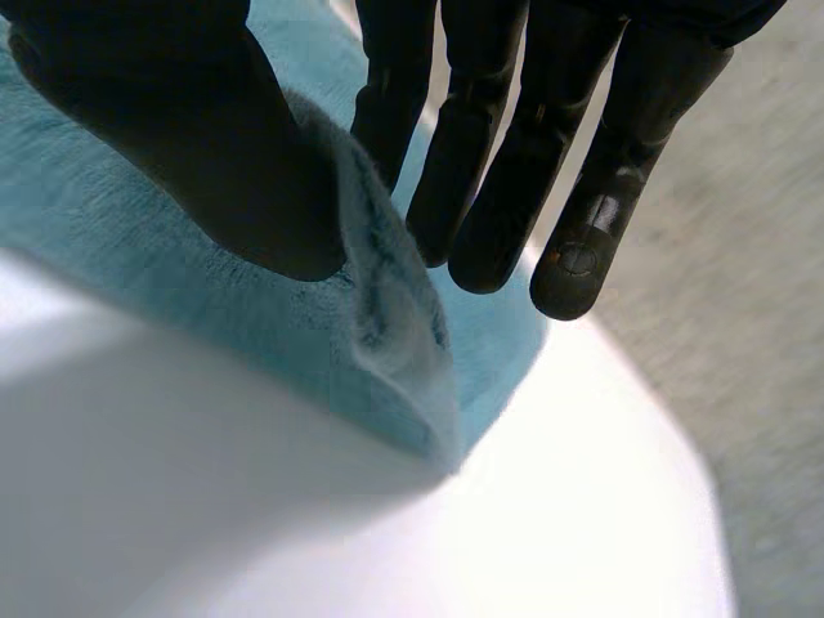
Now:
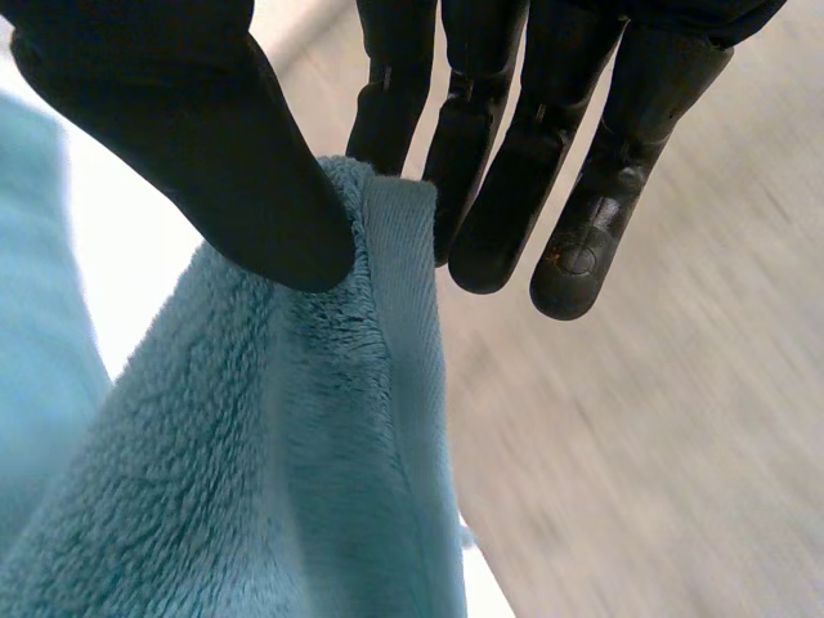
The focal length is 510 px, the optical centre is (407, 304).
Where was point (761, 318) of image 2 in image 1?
out of view
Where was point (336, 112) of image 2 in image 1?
out of view
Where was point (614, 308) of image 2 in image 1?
out of view
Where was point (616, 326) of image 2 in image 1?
out of view
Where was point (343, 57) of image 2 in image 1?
out of view
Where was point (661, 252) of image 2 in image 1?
out of view
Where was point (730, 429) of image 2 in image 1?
out of view
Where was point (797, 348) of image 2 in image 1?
out of view
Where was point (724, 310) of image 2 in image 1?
out of view
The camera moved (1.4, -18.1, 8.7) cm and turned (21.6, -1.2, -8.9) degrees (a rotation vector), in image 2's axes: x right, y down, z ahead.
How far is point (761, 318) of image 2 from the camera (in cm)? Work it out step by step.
Same point in image 1: out of view, so can't triangulate
Estimated depth ≈ 45.4 cm
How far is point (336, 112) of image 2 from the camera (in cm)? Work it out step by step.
Same point in image 1: out of view, so can't triangulate
Estimated depth ≈ 73.7 cm
